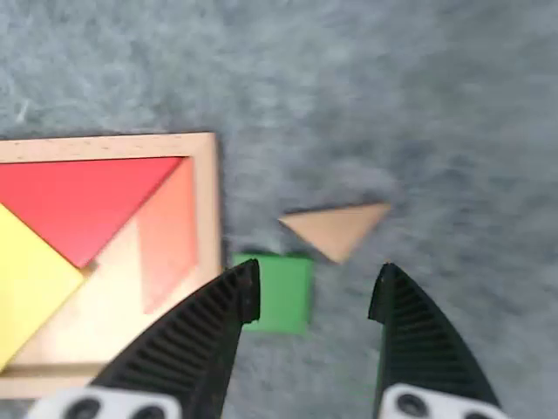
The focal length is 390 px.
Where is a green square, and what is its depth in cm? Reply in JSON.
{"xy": [279, 292], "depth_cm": 17.8}
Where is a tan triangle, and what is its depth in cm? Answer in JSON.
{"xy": [336, 228], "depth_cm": 17.5}
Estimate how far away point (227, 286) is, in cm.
11.0
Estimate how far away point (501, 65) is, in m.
0.171
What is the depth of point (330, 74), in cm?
17.1
